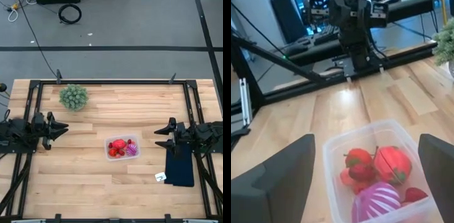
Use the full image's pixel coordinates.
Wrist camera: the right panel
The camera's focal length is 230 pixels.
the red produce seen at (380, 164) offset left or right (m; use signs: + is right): 0.029
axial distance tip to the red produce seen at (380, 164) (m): 0.149
